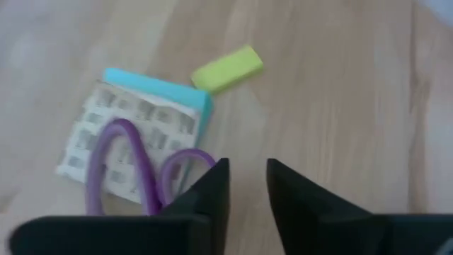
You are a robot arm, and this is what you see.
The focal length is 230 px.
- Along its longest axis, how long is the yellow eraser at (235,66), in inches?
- about 1.9in
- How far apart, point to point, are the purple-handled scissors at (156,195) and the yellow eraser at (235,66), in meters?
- about 0.099m
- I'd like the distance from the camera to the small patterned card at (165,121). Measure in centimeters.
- about 14.2cm
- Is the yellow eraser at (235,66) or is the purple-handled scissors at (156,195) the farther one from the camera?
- the yellow eraser
